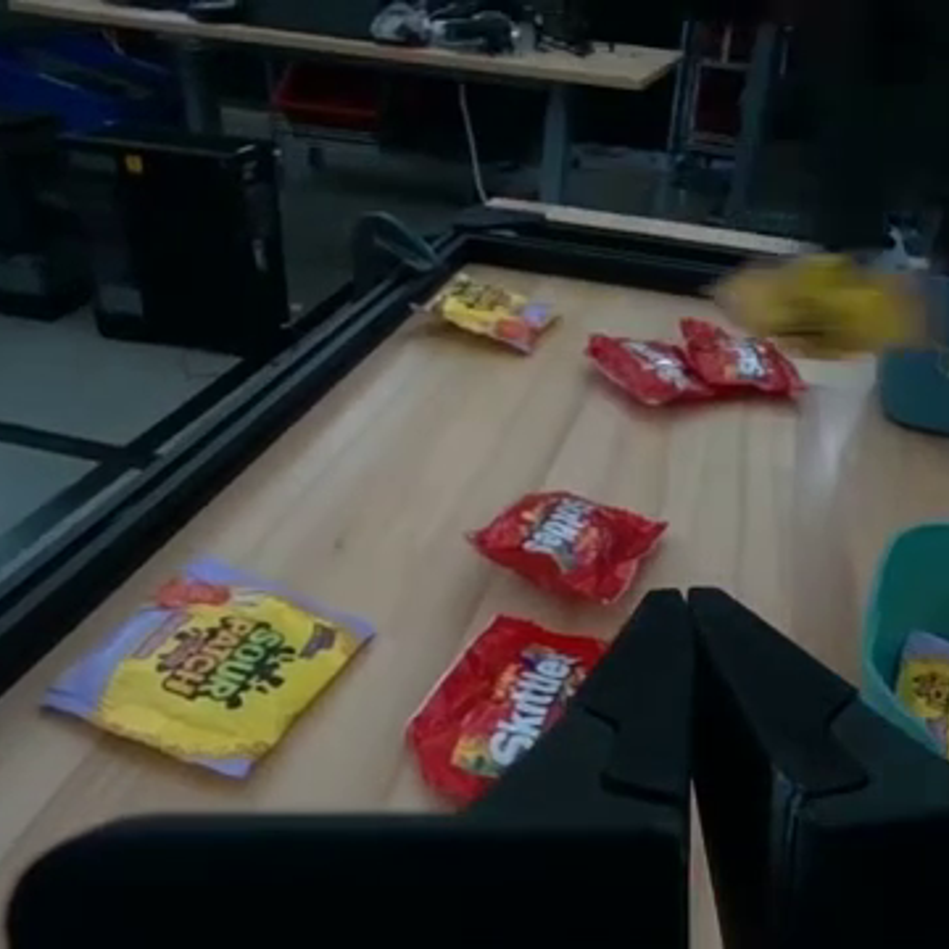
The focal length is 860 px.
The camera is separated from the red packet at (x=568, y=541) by 32.8 cm.
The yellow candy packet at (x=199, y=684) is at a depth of 26.5 cm.
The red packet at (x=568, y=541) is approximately 5.8 cm in width.
